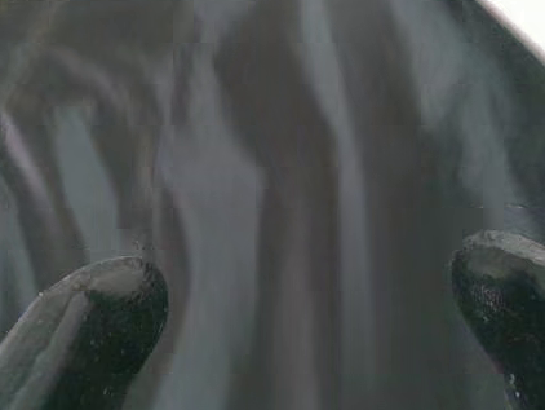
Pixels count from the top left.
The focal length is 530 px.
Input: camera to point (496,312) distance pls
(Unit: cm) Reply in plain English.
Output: Estimated at 9.0 centimeters.
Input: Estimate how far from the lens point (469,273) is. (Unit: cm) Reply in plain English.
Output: 9.8 centimeters or so.
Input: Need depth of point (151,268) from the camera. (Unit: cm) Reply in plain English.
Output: 9.6 centimeters or so.
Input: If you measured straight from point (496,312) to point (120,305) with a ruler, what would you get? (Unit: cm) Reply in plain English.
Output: Best guess: 6.3 centimeters.
